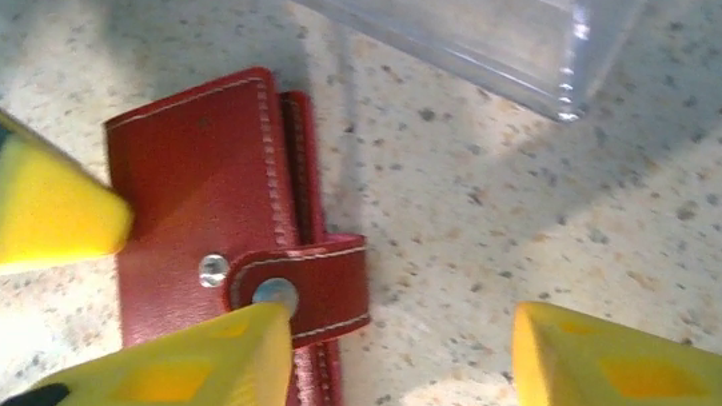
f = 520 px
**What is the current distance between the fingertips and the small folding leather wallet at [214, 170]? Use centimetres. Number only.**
7.5

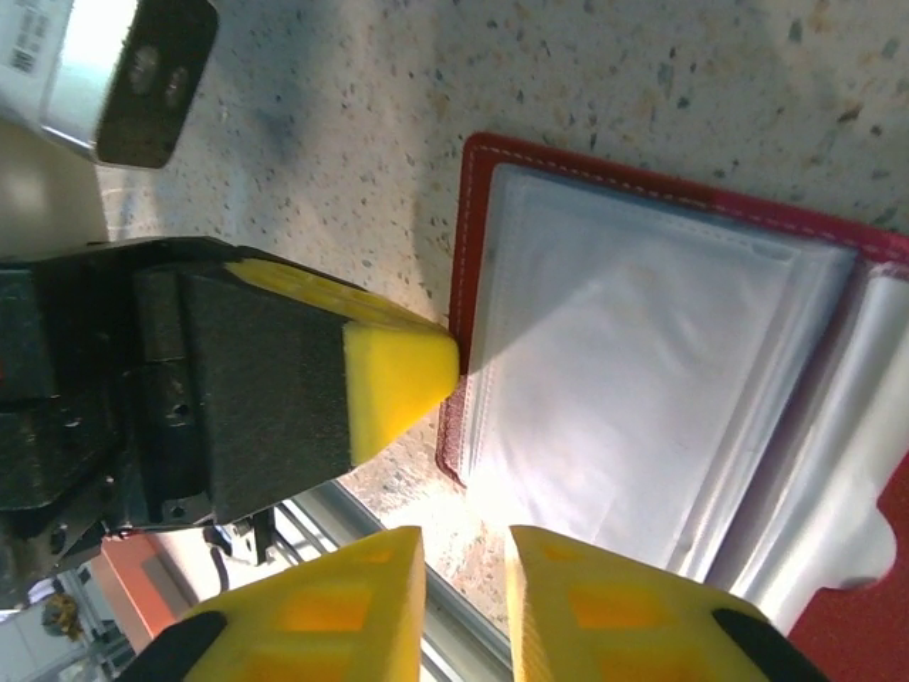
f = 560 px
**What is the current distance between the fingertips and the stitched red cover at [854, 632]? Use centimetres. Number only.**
7.4

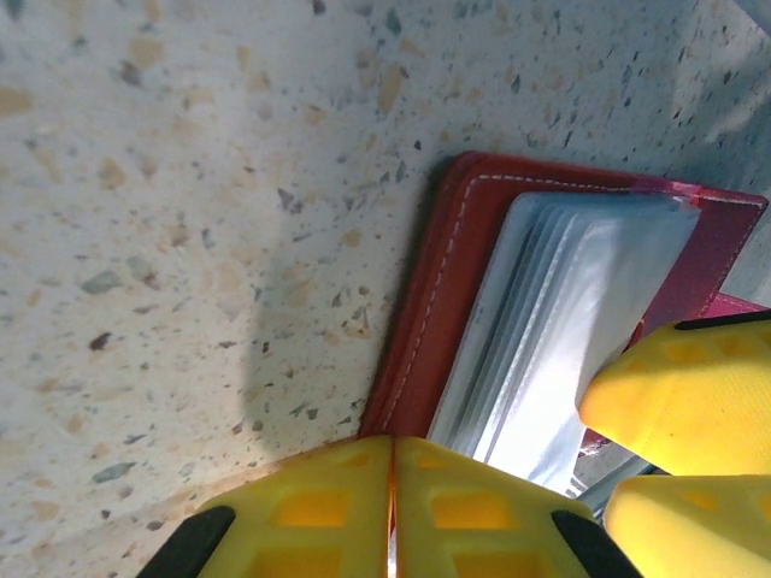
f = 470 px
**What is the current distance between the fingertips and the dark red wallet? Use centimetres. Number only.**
5.6

